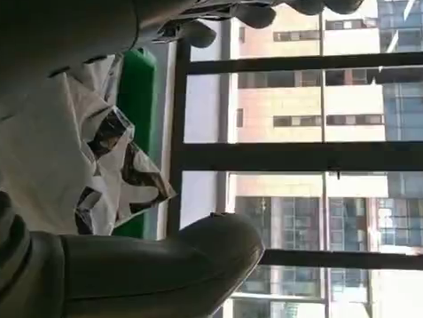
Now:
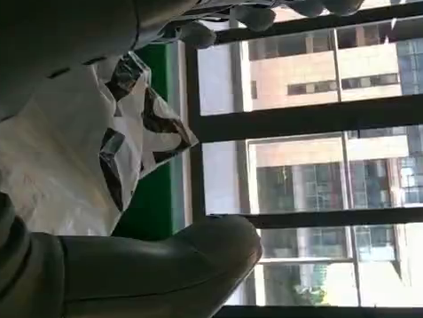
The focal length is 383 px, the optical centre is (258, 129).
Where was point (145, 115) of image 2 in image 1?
[125, 168]
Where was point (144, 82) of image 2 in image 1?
[127, 138]
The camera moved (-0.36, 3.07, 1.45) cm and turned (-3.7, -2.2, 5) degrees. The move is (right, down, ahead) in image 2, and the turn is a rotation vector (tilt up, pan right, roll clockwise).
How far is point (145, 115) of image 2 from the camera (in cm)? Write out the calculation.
In image 1: (125, 168)
Lens distortion: small
Without the rotation = (125, 168) rotated by (3.7, 2.2, -5) degrees = (145, 153)
Disparity in y = 153 - 115 = 38 px
Pixels from centre = 153 - 129 = 24 px
Depth = (focal length · move down - pixels from centre · move ahead) / disparity = (383 · 3.07 - 24 · 1.45) / 38 = (1175.81 - 34.8) / 38 = 1141.01 / 38 = 30.0 cm
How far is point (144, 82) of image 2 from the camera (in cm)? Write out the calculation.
In image 1: (127, 138)
Lens distortion: small
Without the rotation = (127, 138) rotated by (3.7, 2.2, -5) degrees = (143, 124)
Disparity in y = 124 - 82 = 42 px
Pixels from centre = 124 - 129 = -5 px
Depth = (focal length · move down - pixels from centre · move ahead) / disparity = (383 · 3.07 - (-5) · 1.45) / 42 = (1175.81 - (-7.25)) / 42 = 1183.06 / 42 = 28.2 cm
